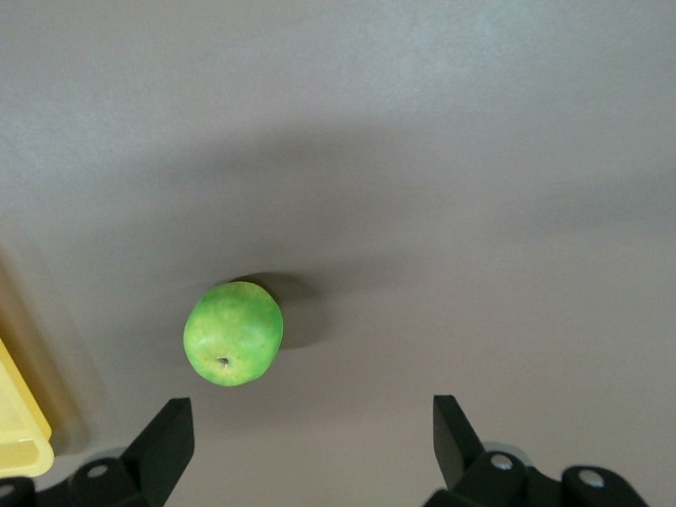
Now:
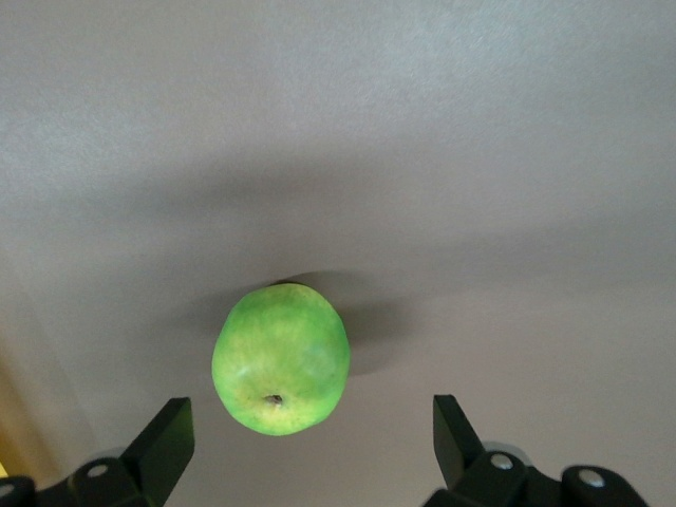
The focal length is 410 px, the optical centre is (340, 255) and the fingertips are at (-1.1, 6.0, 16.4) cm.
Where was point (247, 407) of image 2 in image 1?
[205, 365]
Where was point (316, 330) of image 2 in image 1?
[252, 315]
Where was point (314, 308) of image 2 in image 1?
[254, 300]
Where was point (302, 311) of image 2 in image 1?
[244, 302]
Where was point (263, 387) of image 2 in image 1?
[215, 352]
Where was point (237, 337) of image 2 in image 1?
[198, 318]
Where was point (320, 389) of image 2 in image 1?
[254, 354]
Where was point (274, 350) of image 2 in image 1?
[222, 328]
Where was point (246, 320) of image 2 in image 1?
[206, 307]
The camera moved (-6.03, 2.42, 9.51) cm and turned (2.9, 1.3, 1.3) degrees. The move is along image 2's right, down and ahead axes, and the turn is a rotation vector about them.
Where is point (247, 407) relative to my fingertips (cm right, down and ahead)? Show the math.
Same point in image 1: (205, 365)
Lens distortion: small
Without the rotation = (205, 365) rotated by (-2.9, -1.3, -1.3) degrees = (195, 392)
Parallax in x = 195 - 247 = -52 px
Pixels from centre = 195 - 340 = -145 px
Depth = (focal length · move right - pixels from centre · move ahead) / parallax = (410 · (-6.03) - (-145) · 9.51) / (-52) = (-2472.3 - (-1378.95)) / (-52) = -1093.35 / (-52) = 21.0 cm
Right of the camera = (x - centre x) · depth / focal length = (247 - 340) · 21.0 / 410 = -4.8 cm
Down from the camera = (y - centre y) · depth / focal length = (407 - 255) · 21.0 / 410 = 7.8 cm
Offset = (right, down, depth) - fingertips = (-4.8, 7.8, 21.0) - (-1.1, 6.0, 16.4) = (-3.7, 1.8, 4.6) cm
Between the fingers? no
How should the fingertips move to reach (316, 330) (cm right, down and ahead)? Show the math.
Same point in image 1: (252, 315)
Lens distortion: small
Without the rotation = (252, 315) rotated by (-2.9, -1.3, -1.3) degrees = (243, 339)
Parallax in x = 243 - 316 = -73 px
Pixels from centre = 243 - 340 = -97 px
Depth = (focal length · move right - pixels from centre · move ahead) / parallax = (410 · (-6.03) - (-97) · 9.51) / (-73) = (-2472.3 - (-922.47)) / (-73) = -1549.83 / (-73) = 21.2 cm
Right of the camera = (x - centre x) · depth / focal length = (316 - 340) · 21.2 / 410 = -1.2 cm
Down from the camera = (y - centre y) · depth / focal length = (330 - 255) · 21.2 / 410 = 3.9 cm
Offset = (right, down, depth) - fingertips = (-1.2, 3.9, 21.2) - (-1.1, 6.0, 16.4) = (-0.1, -2.1, 4.8) cm
Between the fingers? no
